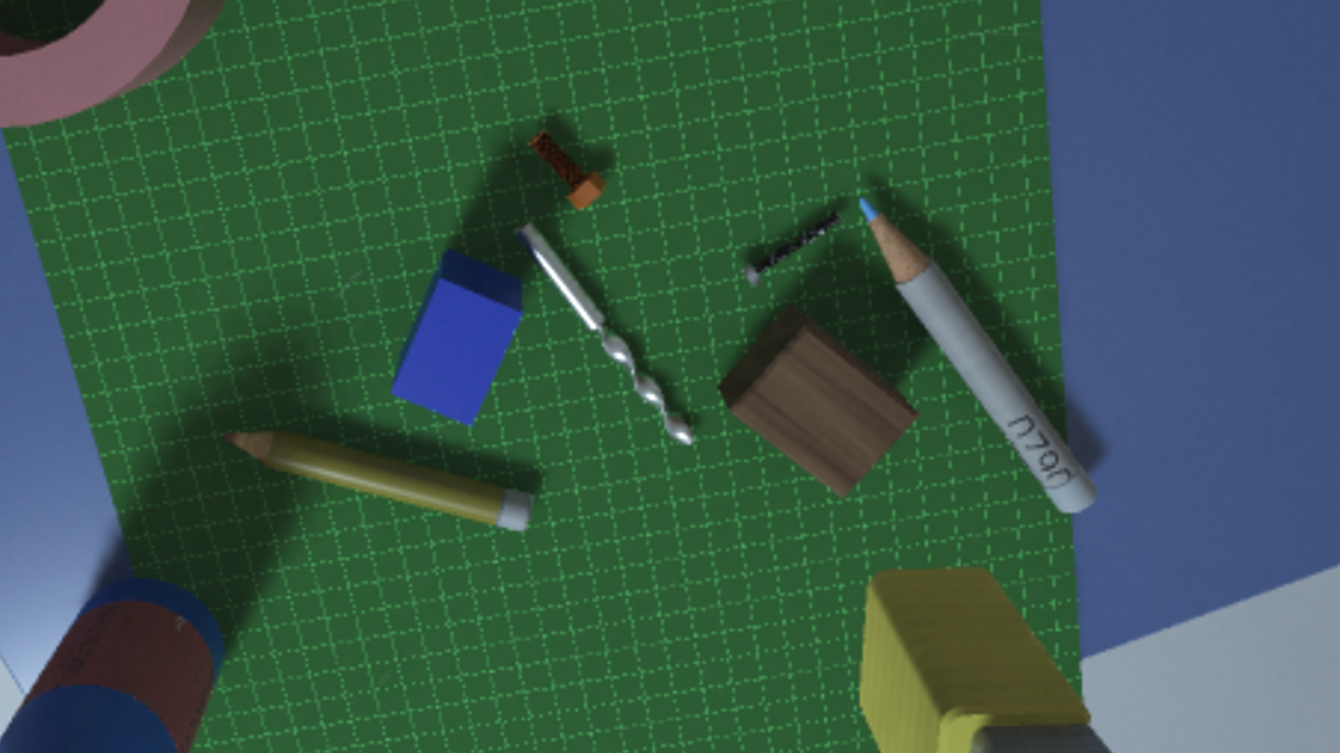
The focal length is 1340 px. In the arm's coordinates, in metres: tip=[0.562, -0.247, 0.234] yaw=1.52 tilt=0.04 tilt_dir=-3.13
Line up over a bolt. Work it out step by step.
Bolt: at (567, 170)
Going straight down, the gripper lands at: (470, 162)
Error right in the image ≈ 0.027 m
Error up in the image ≈ -0.003 m
Image right, in the arm's axes = (cos(yaw), sin(yaw)) = (cos(1.52), sin(1.52)) = (0.051, 0.999)
Image up, in the arm's axes = (-sin(yaw), cos(yaw)) = (-0.999, 0.051)
Move = error right × image right + error up × image up = 0.027 × (0.051, 0.999) + (-0.003) × (-0.999, 0.051) = (0.004, 0.027) m
New position = tip + move = (0.562, -0.247) + (0.004, 0.027) = (0.566, -0.220) m
Distance to move = √(0.004² + 0.027²) = 0.027 m
Lined up to begin with (within 0.02 m)? 0.027 ≥ 0.02, so no
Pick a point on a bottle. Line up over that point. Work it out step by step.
Bottle: at (99, 745)
Going straight down, the gripper lands at: (470, 162)
Error right in the image ≈ -0.098 m
Error up in the image ≈ -0.133 m
Image right, in the arm's axes = (cos(yaw), sin(yaw)) = (cos(1.52), sin(1.52)) = (0.051, 0.999)
Image up, in the arm's axes = (-sin(yaw), cos(yaw)) = (-0.999, 0.051)
Move = error right × image right + error up × image up = -0.098 × (0.051, 0.999) + (-0.133) × (-0.999, 0.051) = (0.128, -0.105) m
New position = tip + move = (0.562, -0.247) + (0.128, -0.105) = (0.690, -0.352) m
Distance to move = √(0.128² + (-0.105)²) = 0.166 m
Lined up to begin with (within 0.02 m)? 0.166 ≥ 0.02, so no
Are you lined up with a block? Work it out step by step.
Block: at (458, 336)
Going straight down, the gripper lands at: (470, 162)
Error right in the image ≈ -0.004 m
Error up in the image ≈ -0.040 m
Image right, in the arm's axes = (cos(yaw), sin(yaw)) = (cos(1.52), sin(1.52)) = (0.051, 0.999)
Image up, in the arm's axes = (-sin(yaw), cos(yaw)) = (-0.999, 0.051)
Move = error right × image right + error up × image up = -0.004 × (0.051, 0.999) + (-0.040) × (-0.999, 0.051) = (0.040, -0.006) m
New position = tip + move = (0.562, -0.247) + (0.040, -0.006) = (0.602, -0.253) m
Distance to move = √(0.040² + (-0.006)²) = 0.040 m
Lined up (within 0.02 m)? 0.040 ≥ 0.02, so no
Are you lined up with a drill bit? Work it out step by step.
Drill bit: at (597, 321)
Going straight down, the gripper lands at: (470, 162)
Error right in the image ≈ 0.035 m
Error up in the image ≈ -0.046 m
Image right, in the arm's axes = (cos(yaw), sin(yaw)) = (cos(1.52), sin(1.52)) = (0.051, 0.999)
Image up, in the arm's axes = (-sin(yaw), cos(yaw)) = (-0.999, 0.051)
Move = error right × image right + error up × image up = 0.035 × (0.051, 0.999) + (-0.046) × (-0.999, 0.051) = (0.048, 0.033) m
New position = tip + move = (0.562, -0.247) + (0.048, 0.033) = (0.610, -0.214) m
Distance to move = √(0.048² + 0.033²) = 0.058 m
Lined up (within 0.02 m)? 0.058 ≥ 0.02, so no
